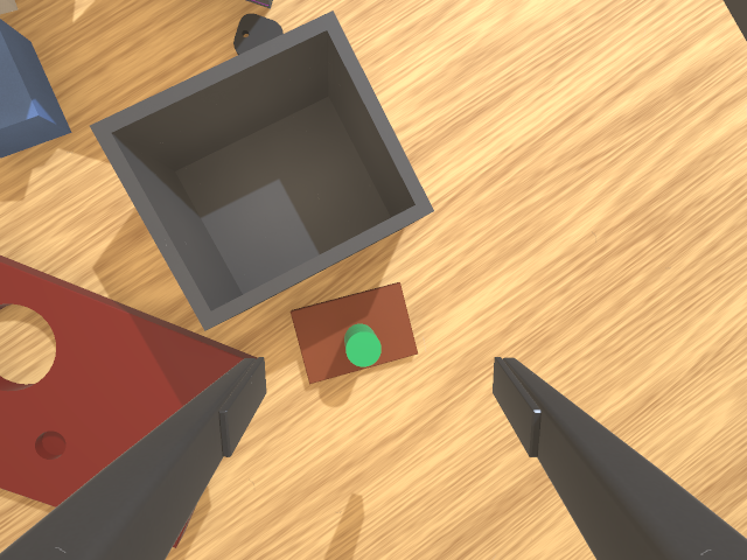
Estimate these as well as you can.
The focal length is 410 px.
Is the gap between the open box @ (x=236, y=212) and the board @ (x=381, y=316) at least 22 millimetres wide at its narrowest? no
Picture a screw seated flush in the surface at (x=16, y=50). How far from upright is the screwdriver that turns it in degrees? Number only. 90
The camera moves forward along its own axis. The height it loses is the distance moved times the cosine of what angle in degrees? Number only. 6
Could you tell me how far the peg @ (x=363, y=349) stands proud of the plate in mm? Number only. 30
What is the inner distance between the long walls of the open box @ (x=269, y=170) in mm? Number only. 81
